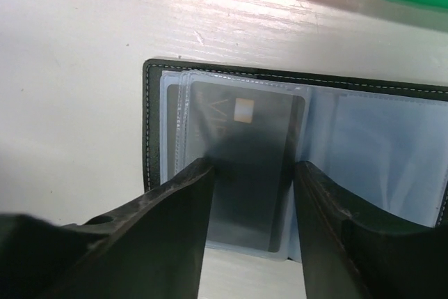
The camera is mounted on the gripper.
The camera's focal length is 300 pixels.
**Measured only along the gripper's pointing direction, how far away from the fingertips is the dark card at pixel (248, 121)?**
1.4 cm

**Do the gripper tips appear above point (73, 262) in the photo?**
yes

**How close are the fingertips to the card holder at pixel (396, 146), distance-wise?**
7.0 cm

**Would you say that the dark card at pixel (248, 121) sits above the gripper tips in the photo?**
yes

